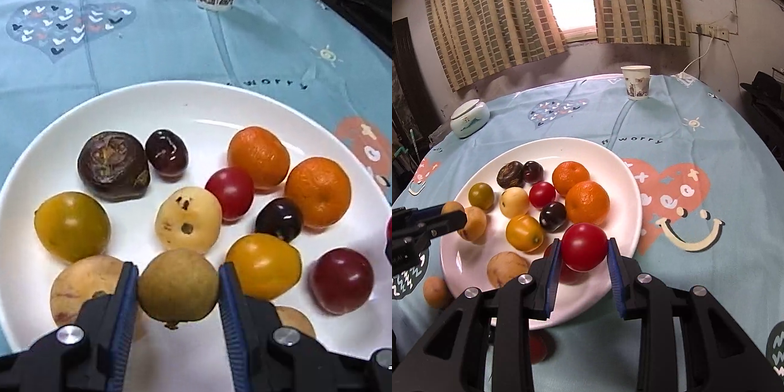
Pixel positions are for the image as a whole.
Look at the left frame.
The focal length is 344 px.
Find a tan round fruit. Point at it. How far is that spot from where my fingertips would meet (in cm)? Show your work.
Where the fingertips would meet: pixel (175, 273), depth: about 13.1 cm
Tan round fruit: pixel (178, 287), depth: about 10.7 cm
Forward = object depth - fingertip depth = 10.7 - 13.1 = -2.4 cm
Right of the fingertips: about 0.1 cm
Down from the fingertips: about -0.1 cm
Total distance = sqrt(forward^2 + right^2 + down^2) = sqrt((-2.4)^2 + 0.1^2 + (-0.1)^2) = 2.4 cm
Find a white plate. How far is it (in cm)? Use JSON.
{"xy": [205, 97], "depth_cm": 26.2}
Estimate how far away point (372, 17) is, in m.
0.947
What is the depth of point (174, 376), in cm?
15.7
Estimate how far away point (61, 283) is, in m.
0.148
